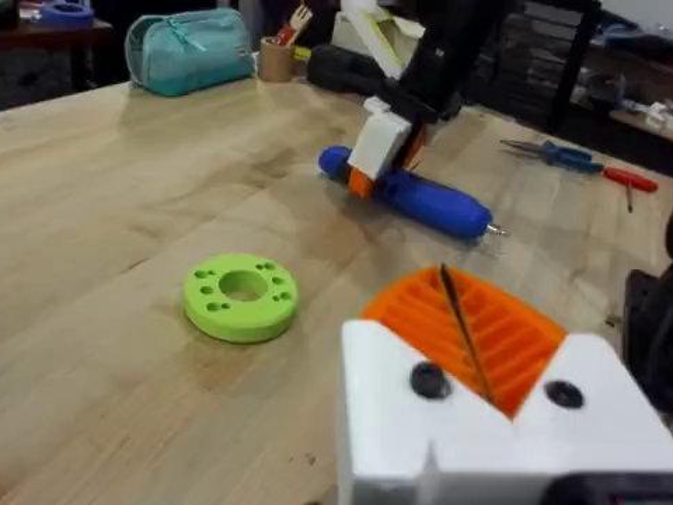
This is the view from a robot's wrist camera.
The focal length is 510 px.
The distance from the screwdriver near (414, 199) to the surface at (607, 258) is 0.237m.
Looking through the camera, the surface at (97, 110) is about 0.644m away.
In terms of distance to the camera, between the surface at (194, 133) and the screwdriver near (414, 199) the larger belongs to the surface at (194, 133).
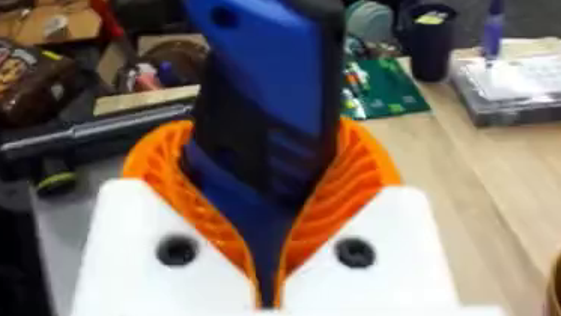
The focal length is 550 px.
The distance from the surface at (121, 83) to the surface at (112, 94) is 0.048m.
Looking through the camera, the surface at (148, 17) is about 3.343m away.
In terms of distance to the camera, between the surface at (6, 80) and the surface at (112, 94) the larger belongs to the surface at (112, 94).
